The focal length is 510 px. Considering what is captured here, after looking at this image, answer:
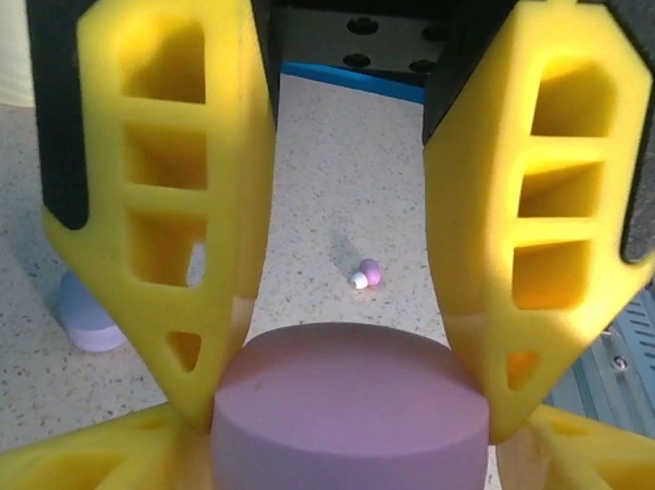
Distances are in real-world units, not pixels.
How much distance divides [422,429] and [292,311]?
0.288m

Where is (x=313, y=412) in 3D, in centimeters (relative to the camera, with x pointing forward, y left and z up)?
(6.6, 0.2, -2.2)

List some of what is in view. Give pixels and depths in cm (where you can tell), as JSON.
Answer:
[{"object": "small white round case", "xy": [90, 314]}, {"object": "purple round charging case", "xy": [347, 438], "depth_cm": 6.1}]

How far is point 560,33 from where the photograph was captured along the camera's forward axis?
6.1 cm

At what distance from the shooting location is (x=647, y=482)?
6.6 centimetres

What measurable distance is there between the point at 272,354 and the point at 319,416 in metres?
0.018

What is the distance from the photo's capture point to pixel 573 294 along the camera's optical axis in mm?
71

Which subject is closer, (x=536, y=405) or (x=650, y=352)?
(x=536, y=405)

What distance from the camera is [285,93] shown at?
0.592 metres

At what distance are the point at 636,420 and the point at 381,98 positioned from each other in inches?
17.58

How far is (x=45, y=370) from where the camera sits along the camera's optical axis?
0.946 ft

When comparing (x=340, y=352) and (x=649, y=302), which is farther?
(x=649, y=302)

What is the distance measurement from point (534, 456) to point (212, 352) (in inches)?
1.95

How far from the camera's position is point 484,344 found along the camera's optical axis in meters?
0.072

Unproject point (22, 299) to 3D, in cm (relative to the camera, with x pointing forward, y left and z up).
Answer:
(32.1, 18.8, -3.4)

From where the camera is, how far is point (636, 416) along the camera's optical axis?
0.324 meters

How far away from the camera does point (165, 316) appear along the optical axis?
69 millimetres

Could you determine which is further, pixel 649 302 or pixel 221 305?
pixel 649 302
